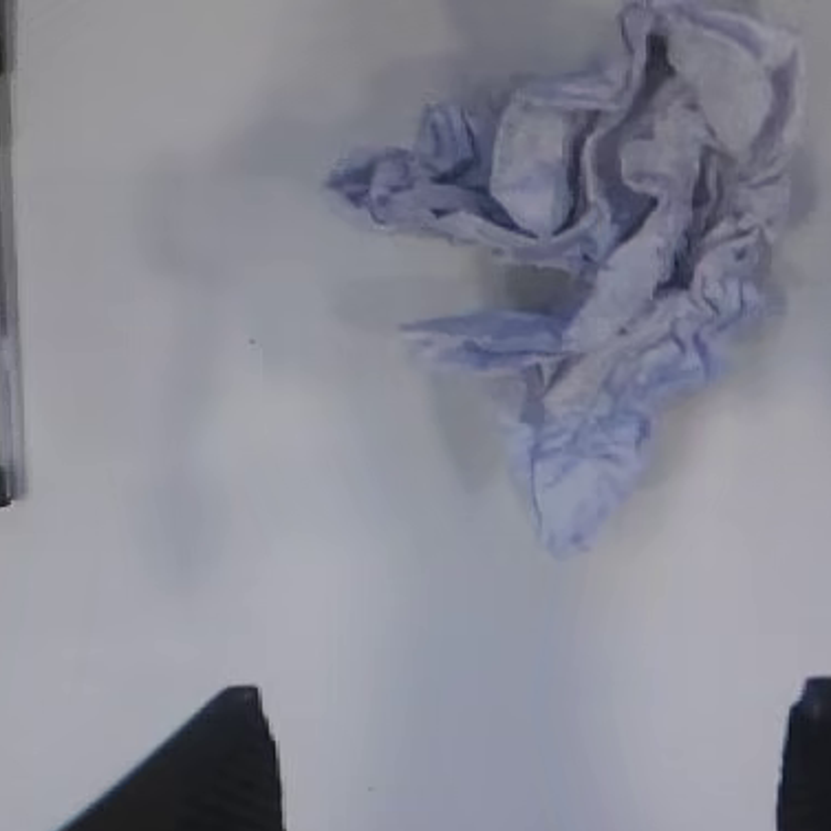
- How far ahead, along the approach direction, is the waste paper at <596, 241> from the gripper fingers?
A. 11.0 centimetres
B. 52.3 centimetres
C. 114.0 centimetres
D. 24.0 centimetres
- A. 11.0 centimetres
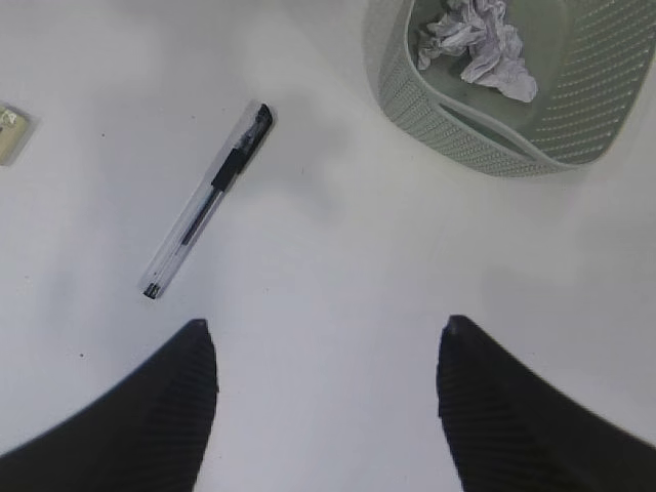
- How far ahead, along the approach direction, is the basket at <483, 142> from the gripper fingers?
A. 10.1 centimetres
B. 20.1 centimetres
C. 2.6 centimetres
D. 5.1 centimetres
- B. 20.1 centimetres
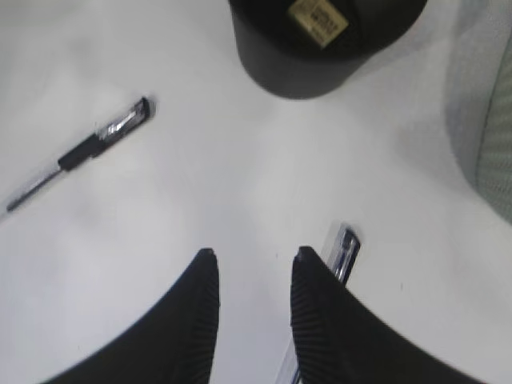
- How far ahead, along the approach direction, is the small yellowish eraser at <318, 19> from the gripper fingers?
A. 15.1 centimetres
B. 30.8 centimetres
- A. 15.1 centimetres
